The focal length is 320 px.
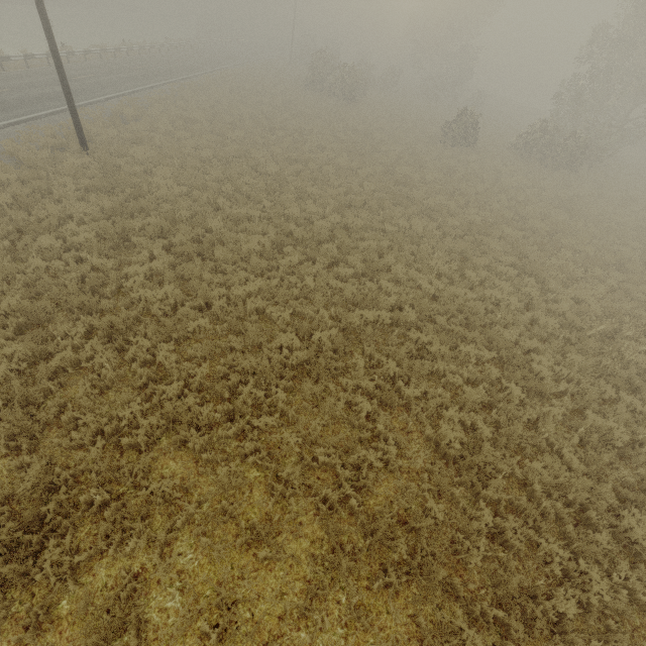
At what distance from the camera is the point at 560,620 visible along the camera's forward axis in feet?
16.9

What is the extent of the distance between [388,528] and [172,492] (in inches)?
153

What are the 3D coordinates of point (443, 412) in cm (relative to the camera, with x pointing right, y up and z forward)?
(267, -198, 716)

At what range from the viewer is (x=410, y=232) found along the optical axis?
13.7 meters

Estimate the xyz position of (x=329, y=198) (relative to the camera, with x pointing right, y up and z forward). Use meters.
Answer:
(0.30, 5.63, 14.59)

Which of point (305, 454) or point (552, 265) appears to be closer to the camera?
point (305, 454)

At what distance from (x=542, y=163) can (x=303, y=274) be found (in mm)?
25493

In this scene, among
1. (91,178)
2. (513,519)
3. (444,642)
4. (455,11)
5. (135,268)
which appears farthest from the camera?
(455,11)

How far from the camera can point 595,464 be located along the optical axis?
272 inches

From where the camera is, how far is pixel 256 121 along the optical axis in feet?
70.3

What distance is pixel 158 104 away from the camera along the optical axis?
2031 centimetres

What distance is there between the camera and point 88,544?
5000 millimetres

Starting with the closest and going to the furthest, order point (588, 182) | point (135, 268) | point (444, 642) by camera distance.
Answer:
point (444, 642), point (135, 268), point (588, 182)

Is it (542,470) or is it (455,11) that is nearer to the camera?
(542,470)

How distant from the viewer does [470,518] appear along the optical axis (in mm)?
6113

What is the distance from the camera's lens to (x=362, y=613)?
4.68 metres

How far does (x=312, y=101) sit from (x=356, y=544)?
32.7 m

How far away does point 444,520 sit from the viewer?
592 centimetres

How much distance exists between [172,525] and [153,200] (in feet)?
37.4

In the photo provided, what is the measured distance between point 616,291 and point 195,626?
1674cm

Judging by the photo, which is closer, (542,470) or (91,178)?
(542,470)

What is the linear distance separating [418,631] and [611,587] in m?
3.58
